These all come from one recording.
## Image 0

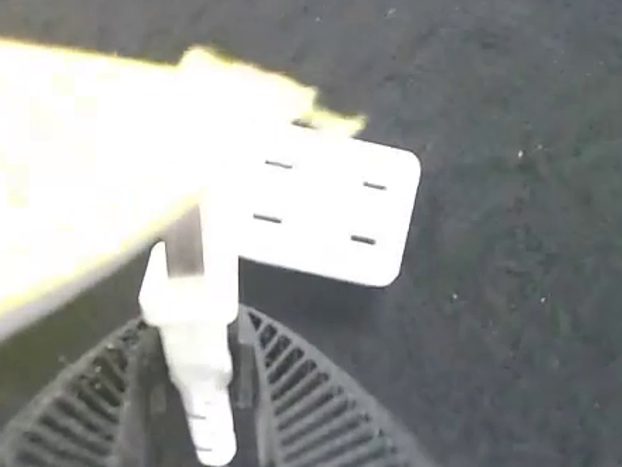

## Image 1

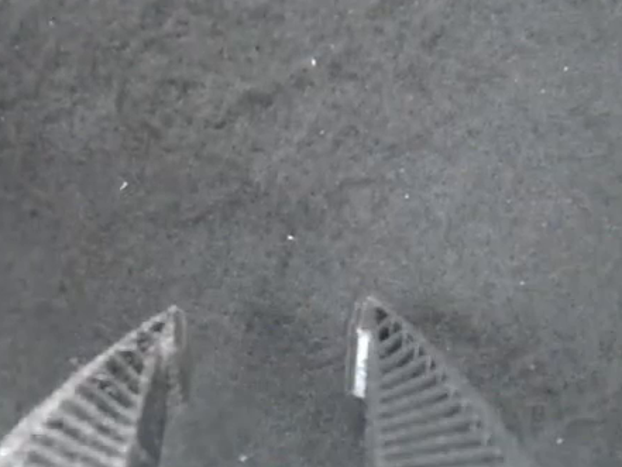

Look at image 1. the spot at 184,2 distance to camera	146 mm
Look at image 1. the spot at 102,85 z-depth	144 mm
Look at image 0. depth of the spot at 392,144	160 mm
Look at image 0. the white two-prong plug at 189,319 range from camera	104 mm
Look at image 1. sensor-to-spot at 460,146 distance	149 mm
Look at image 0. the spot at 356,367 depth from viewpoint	157 mm
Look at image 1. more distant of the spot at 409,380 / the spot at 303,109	the spot at 303,109
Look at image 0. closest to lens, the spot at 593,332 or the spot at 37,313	the spot at 37,313
